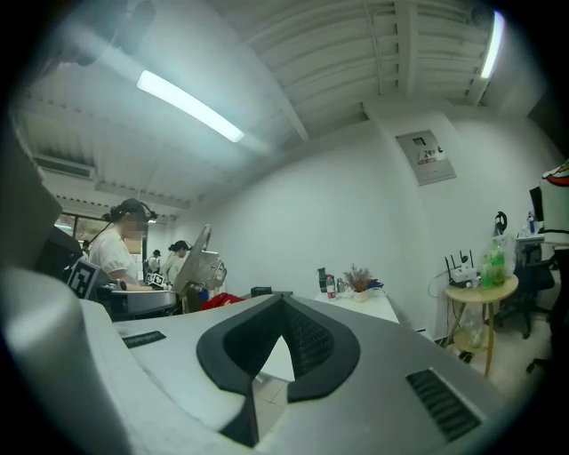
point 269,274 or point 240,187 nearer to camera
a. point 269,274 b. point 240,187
a

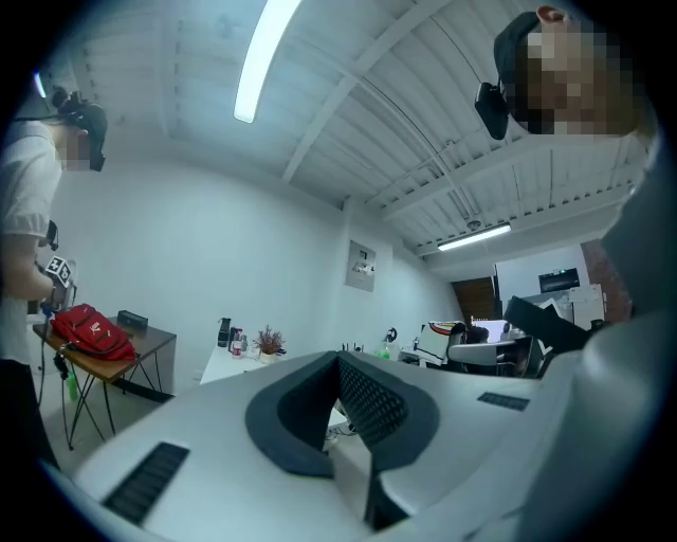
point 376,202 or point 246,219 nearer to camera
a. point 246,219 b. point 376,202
a

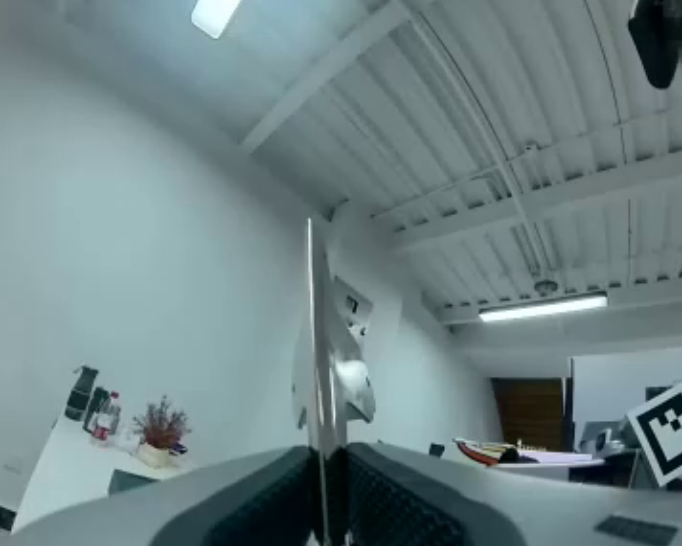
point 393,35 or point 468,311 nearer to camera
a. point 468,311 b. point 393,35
b

